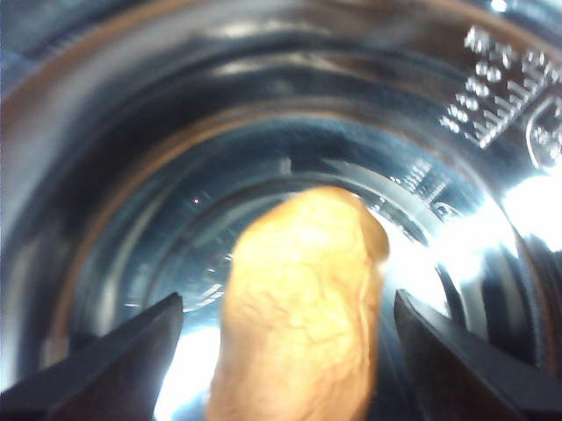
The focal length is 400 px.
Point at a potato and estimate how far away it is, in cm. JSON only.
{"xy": [297, 360], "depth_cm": 9.8}
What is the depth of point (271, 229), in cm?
11.3
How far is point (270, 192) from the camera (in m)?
0.191
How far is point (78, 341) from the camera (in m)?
0.163
